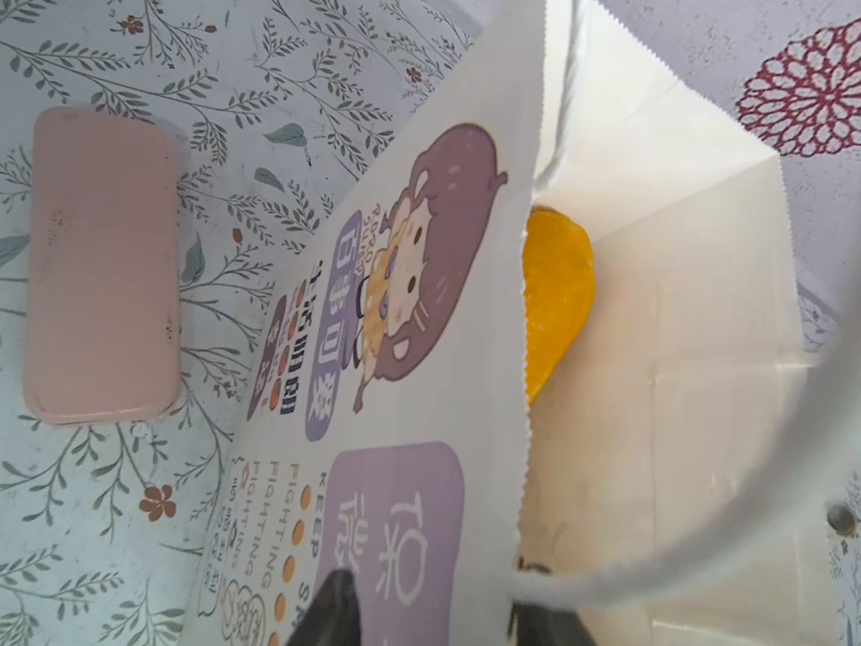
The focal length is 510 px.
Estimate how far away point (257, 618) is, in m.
0.19
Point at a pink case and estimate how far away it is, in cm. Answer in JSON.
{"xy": [102, 350], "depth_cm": 27.0}
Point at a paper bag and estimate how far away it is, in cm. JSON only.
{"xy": [378, 468], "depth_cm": 14.2}
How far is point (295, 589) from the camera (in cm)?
17.2
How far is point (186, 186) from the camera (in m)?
0.34
